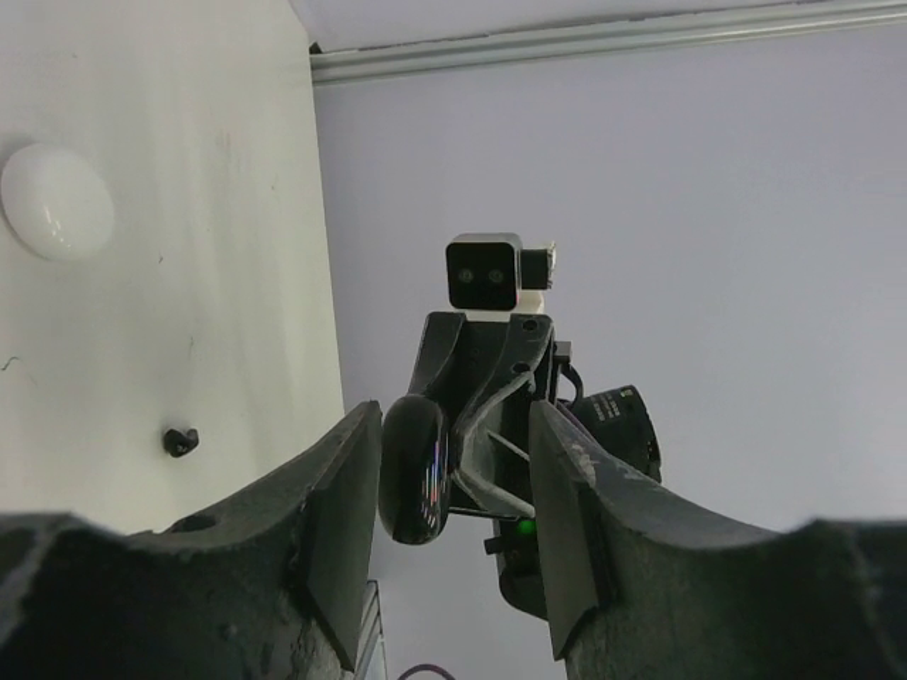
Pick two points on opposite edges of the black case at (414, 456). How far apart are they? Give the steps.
True span ≈ 4.6 cm
Opposite edges: (414, 394), (414, 544)
Span in pixels = 544 − 394 = 150 px
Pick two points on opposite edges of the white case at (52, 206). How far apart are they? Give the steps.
True span ≈ 4.3 cm
Opposite edges: (20, 239), (91, 168)
Span in pixels = √((91 − 20)² + (239 − 168)²) = 100 px
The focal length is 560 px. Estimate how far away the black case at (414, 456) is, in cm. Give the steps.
Depth = focal length × true span / span in pixels = 560 × 4.6 / 150 = 17.2 cm
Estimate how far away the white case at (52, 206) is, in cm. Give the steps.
Depth = focal length × true span / span in pixels = 560 × 4.3 / 100 = 24.1 cm
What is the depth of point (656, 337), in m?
0.78
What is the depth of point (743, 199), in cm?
76.6
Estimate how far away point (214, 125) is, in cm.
41.3
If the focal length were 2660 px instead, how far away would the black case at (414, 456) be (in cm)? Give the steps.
Depth = focal length × true span / span in pixels = 2660 × 4.6 / 150 = 81.6 cm
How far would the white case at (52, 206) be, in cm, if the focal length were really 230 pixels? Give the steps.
Depth = focal length × true span / span in pixels = 230 × 4.3 / 100 = 9.9 cm
